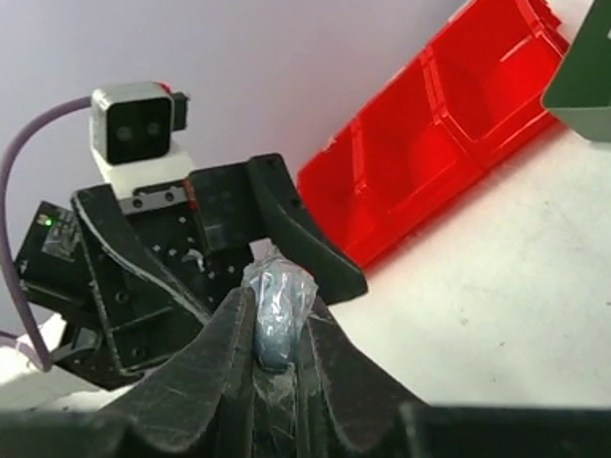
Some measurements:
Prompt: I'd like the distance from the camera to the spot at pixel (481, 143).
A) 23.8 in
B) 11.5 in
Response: A

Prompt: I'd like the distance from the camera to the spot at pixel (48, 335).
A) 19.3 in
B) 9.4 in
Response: A

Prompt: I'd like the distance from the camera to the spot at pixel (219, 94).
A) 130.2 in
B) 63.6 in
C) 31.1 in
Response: C

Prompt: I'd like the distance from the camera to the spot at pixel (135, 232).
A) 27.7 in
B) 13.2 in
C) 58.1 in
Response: B

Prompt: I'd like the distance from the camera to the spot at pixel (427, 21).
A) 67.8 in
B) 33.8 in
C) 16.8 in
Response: B

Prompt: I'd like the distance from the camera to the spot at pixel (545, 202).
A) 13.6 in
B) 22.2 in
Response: B

